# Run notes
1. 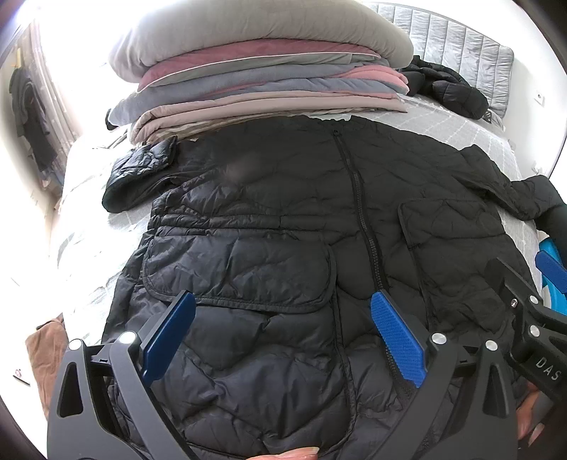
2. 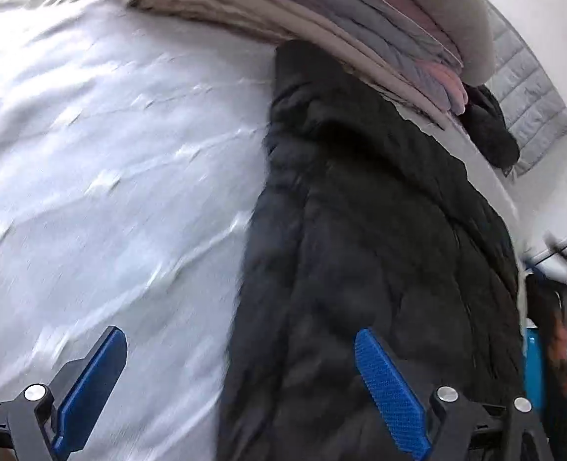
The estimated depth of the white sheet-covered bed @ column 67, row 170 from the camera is 15.5 centimeters.
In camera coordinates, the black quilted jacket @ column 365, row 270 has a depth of 22.3 centimeters.
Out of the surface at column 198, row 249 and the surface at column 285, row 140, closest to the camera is the surface at column 198, row 249.
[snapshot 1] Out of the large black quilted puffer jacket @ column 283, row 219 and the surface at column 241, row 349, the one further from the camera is the large black quilted puffer jacket @ column 283, row 219.
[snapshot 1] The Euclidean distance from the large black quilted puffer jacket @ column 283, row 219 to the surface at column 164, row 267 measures 15.0 centimeters.
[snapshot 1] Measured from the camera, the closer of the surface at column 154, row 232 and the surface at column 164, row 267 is the surface at column 164, row 267.
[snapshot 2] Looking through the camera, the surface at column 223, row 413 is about 13.9 centimeters away.
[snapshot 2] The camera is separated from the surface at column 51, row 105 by 16.8 centimeters.
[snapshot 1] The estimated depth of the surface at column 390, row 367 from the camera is 14.1 centimeters.
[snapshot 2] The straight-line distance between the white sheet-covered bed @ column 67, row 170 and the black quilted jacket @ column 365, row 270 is 21.7 centimeters.
